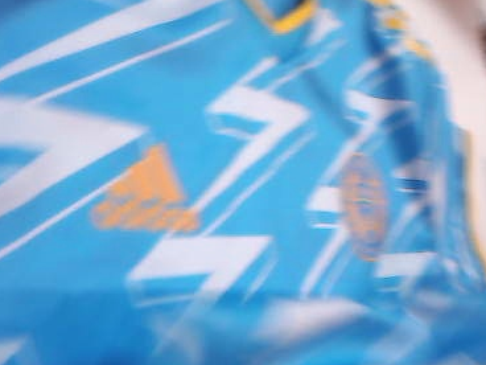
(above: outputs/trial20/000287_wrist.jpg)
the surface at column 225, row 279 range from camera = 25.4 centimeters.
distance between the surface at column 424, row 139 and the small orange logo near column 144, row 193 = 31.6 centimeters.
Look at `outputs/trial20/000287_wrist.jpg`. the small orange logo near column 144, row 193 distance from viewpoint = 22.9 centimeters.
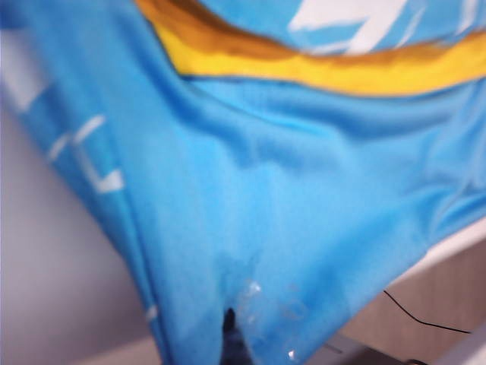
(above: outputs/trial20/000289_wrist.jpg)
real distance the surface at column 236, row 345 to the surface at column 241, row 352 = 0.5 centimeters.
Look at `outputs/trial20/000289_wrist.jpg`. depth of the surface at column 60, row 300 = 12.0 centimeters.
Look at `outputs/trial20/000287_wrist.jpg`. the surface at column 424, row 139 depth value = 48.3 centimeters.
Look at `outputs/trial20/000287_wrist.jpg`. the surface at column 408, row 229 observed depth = 43.7 centimeters.
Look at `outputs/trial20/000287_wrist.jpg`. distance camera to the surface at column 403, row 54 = 48.1 centimeters.
